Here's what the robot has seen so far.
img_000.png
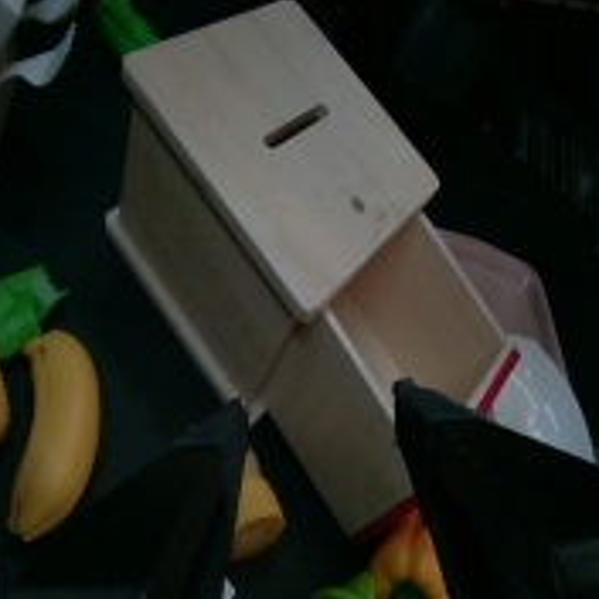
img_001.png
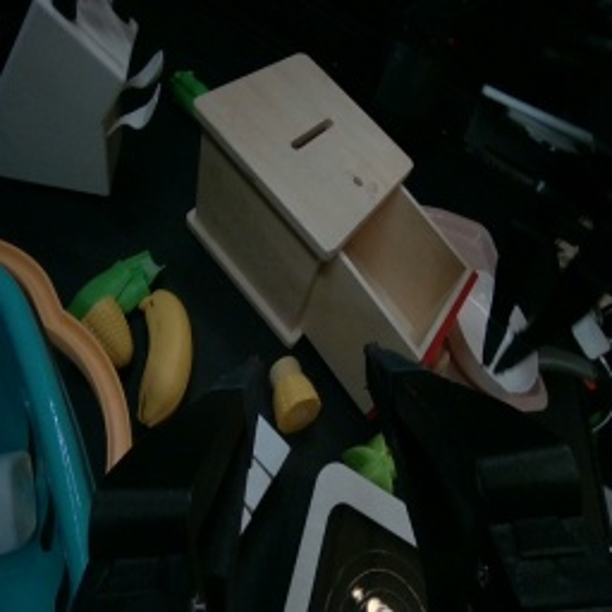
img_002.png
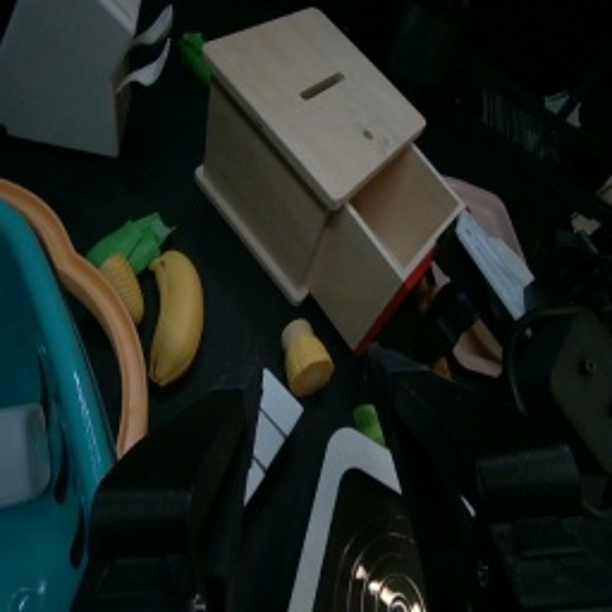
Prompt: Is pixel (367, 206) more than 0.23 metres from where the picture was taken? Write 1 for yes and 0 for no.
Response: 1

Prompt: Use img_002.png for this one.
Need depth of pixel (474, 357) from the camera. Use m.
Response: 0.370

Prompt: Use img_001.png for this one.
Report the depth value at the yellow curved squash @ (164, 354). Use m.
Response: 0.280

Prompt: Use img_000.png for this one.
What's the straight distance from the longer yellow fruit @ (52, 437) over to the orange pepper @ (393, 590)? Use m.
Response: 0.192

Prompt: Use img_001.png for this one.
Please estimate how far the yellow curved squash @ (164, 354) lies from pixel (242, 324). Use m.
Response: 0.079

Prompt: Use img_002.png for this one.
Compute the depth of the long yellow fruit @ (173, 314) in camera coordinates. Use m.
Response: 0.277

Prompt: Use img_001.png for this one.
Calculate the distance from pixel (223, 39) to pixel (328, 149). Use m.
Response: 0.306

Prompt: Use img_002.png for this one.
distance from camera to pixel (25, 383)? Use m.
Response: 0.229

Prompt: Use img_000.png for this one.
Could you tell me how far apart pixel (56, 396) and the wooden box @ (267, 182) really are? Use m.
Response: 0.138

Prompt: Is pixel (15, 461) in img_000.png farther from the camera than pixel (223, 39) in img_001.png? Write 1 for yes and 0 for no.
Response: 0

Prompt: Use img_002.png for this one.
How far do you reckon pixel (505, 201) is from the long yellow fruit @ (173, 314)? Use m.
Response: 0.478

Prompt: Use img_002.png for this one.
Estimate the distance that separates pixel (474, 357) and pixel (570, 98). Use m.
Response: 0.516

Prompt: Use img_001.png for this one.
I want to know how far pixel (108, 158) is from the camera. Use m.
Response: 0.328

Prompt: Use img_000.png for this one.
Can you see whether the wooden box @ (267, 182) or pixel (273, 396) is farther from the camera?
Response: pixel (273, 396)

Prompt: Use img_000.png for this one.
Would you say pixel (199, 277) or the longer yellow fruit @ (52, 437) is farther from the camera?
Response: pixel (199, 277)

